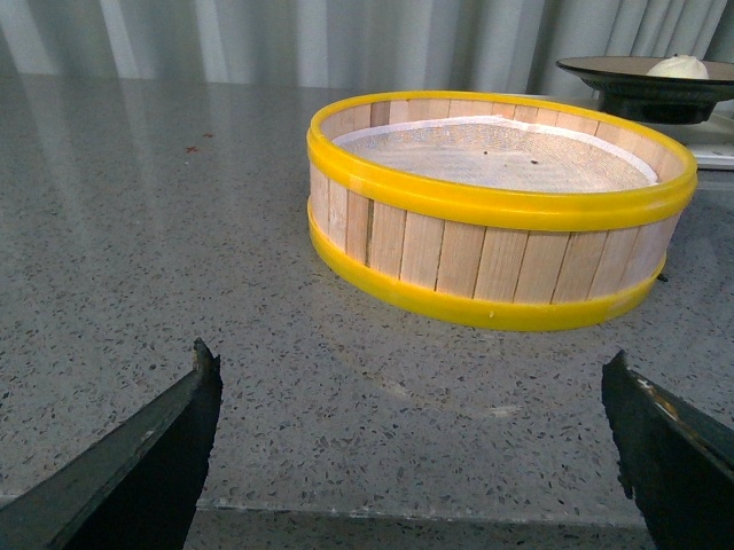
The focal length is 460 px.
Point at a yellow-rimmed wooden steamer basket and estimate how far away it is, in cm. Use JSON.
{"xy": [500, 258], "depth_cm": 19.5}
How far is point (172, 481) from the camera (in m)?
0.08
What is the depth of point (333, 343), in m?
0.20
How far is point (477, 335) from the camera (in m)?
0.21
